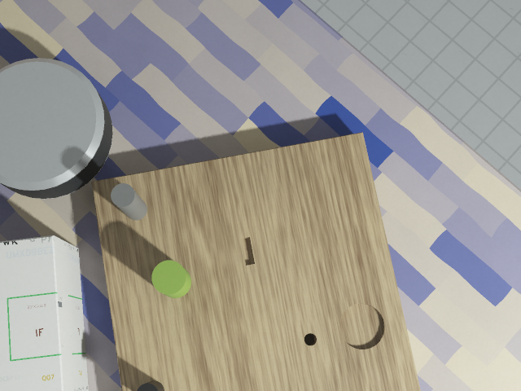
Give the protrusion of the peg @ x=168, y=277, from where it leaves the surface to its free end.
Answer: ~3.3 centimetres
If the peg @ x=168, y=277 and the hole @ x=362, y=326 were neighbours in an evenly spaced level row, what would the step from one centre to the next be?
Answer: ~11.6 centimetres
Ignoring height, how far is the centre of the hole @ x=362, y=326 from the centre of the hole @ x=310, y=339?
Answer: ~3.2 centimetres
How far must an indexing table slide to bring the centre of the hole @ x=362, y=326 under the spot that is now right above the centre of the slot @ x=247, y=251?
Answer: ~8.2 centimetres
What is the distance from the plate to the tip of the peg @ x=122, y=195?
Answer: ~4.6 centimetres
